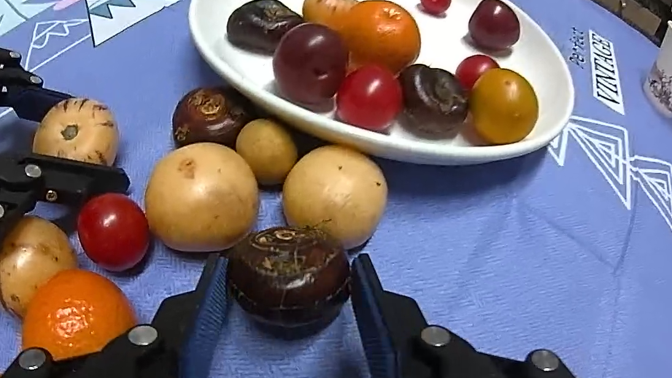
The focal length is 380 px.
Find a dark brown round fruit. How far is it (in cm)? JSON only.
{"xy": [288, 278], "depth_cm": 11.2}
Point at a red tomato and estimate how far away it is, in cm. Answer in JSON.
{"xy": [114, 234], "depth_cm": 12.8}
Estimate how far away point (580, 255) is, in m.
0.147
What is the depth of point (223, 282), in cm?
11.7
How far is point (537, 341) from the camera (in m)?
0.123
